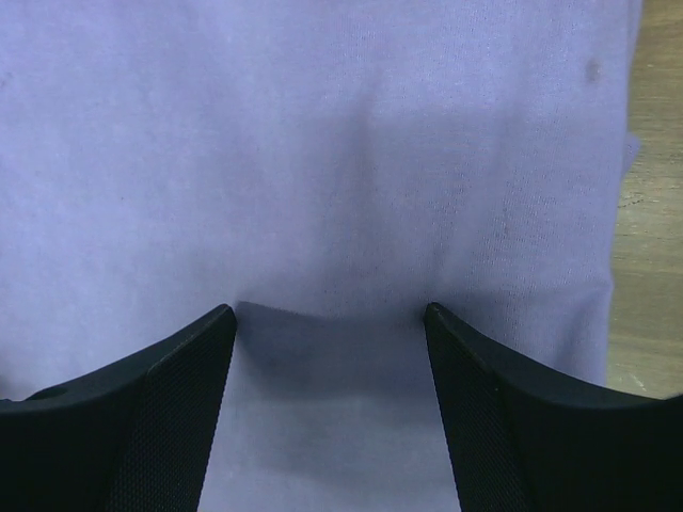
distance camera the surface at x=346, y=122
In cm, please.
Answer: 13.7 centimetres
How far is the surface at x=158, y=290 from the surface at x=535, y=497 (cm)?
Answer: 13.7 centimetres
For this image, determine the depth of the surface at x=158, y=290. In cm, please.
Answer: 15.7 centimetres
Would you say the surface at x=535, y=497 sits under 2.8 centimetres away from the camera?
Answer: no
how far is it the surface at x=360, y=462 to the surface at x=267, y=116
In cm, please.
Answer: 12.9 centimetres
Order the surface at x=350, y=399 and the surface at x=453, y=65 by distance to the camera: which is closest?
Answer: the surface at x=453, y=65
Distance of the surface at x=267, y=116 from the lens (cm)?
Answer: 14.0 centimetres
